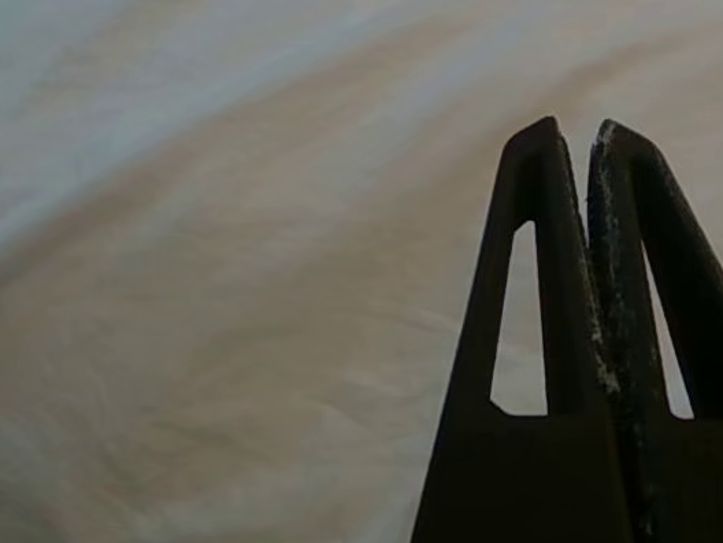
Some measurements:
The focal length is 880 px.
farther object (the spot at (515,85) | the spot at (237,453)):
the spot at (237,453)
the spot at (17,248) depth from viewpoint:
15.1 inches
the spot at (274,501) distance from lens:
15.1 inches
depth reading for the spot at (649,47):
12.8 inches
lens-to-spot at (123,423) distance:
15.4 inches
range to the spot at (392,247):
13.6 inches
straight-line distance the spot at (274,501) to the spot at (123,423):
2.7 inches
